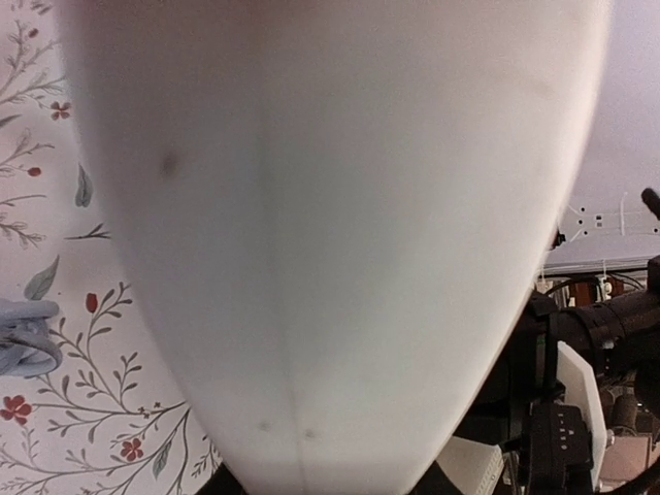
<question>Point (x=543, y=477) is how far from the camera (centimeters)? Answer in JSON.</question>
<answer>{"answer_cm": 7.7}</answer>
<question>Point (x=494, y=433) is how far from the camera (centimeters)? Answer in JSON.</question>
<answer>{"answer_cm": 14.9}</answer>
<question>Point (x=613, y=223) is how far from the camera (centimeters)? Answer in JSON.</question>
<answer>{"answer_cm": 38.4}</answer>
<question>Point (x=184, y=407) is how far from the camera (centimeters)? Answer in JSON.</question>
<answer>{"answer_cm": 20.2}</answer>
<question>Point (x=109, y=415) is how far from the camera (centimeters)? Answer in JSON.</question>
<answer>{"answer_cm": 16.7}</answer>
<question>Point (x=507, y=407) is how far from the camera (centimeters)? Answer in JSON.</question>
<answer>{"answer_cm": 14.6}</answer>
<question>Straight-line distance, point (x=507, y=407) to point (x=93, y=255) (centimeters)? Answer in JSON.</question>
<answer>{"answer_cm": 24.1}</answer>
